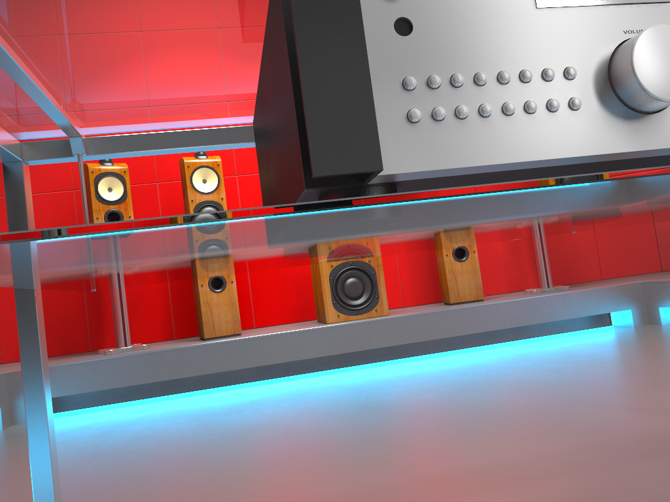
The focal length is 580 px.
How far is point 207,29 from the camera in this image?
0.53 m

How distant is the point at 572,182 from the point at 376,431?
60.4 inches

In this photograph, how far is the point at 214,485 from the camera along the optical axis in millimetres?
1412

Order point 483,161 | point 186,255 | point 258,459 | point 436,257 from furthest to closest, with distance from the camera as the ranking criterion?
point 436,257, point 258,459, point 186,255, point 483,161

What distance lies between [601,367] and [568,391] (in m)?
0.42

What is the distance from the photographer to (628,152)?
352mm

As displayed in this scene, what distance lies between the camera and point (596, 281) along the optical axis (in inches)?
162

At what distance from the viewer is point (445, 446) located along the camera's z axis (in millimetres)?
1491

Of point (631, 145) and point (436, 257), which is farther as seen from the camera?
point (436, 257)

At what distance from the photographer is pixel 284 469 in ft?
4.82

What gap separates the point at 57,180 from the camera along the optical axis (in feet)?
11.7

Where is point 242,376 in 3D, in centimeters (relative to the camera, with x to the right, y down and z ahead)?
(-49, 67, 310)

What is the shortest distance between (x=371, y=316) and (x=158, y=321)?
4.45 ft

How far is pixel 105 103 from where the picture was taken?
67 centimetres

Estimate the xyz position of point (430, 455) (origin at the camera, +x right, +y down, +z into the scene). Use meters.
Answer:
(0.24, 0.50, 1.43)

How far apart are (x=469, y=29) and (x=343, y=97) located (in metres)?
0.09

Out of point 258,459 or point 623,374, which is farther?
point 623,374

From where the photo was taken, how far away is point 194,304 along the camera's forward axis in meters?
3.66

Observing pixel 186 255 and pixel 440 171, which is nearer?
pixel 440 171

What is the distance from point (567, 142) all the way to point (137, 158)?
144 inches

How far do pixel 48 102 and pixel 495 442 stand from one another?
129 centimetres

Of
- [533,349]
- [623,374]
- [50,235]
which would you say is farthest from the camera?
[533,349]

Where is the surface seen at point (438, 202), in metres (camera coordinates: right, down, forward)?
(0.05, -0.03, 0.31)
